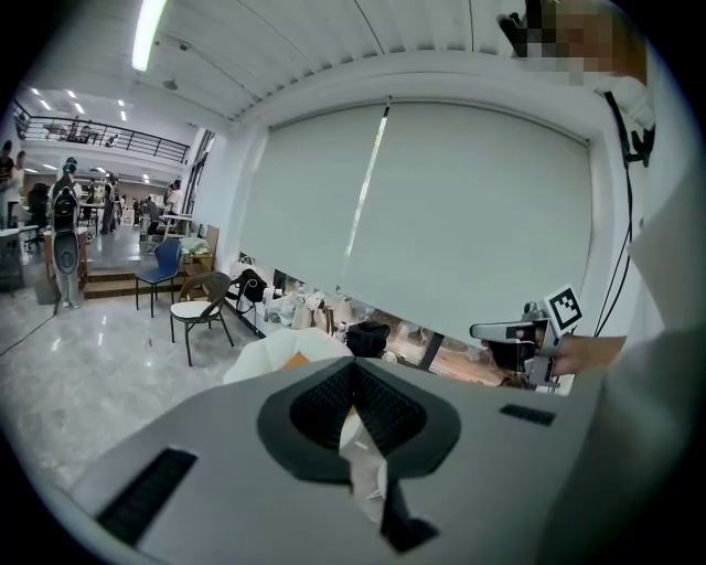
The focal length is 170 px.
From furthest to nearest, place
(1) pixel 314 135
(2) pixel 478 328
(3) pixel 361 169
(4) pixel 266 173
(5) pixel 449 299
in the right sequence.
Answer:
(4) pixel 266 173
(1) pixel 314 135
(3) pixel 361 169
(5) pixel 449 299
(2) pixel 478 328

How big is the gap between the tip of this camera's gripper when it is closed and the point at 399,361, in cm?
132.0

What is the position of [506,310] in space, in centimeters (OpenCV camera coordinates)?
(98.9, 20.1, 84.3)

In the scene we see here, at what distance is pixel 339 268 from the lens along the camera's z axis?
1353mm

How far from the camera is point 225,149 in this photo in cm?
196.7

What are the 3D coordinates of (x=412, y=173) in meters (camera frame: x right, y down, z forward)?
(0.423, -0.772, 1.057)

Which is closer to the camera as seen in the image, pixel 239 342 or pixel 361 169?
pixel 361 169

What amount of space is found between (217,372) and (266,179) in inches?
84.10

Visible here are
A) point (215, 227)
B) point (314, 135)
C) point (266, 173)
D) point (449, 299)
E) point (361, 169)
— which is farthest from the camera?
point (215, 227)

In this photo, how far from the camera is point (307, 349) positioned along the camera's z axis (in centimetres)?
107.7

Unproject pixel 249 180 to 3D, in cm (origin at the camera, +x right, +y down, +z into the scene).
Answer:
(-141.7, -135.7, 185.6)

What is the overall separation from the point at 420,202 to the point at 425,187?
4.79 inches

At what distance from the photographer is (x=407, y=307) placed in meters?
1.13

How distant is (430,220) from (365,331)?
2.943 ft

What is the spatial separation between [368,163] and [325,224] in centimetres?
62.2

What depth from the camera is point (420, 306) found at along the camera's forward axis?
3.583 feet

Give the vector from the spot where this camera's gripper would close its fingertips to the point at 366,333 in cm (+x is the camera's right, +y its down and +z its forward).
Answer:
(7.6, 29.7, 93.2)

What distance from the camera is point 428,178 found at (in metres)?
1.01

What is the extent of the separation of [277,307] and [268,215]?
1.09 metres

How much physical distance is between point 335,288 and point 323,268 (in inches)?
8.12

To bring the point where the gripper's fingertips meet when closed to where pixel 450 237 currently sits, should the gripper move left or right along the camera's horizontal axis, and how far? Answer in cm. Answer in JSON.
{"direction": "right", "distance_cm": 62.6}

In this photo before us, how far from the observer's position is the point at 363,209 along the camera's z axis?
123.5 cm

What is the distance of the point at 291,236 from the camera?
5.157 ft

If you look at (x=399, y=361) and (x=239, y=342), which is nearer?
(x=399, y=361)

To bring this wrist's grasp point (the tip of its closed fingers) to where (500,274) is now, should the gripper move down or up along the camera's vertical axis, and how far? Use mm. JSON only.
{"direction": "up", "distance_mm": 88}

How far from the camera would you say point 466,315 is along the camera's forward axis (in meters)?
0.96

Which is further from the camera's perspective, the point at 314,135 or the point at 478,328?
the point at 314,135
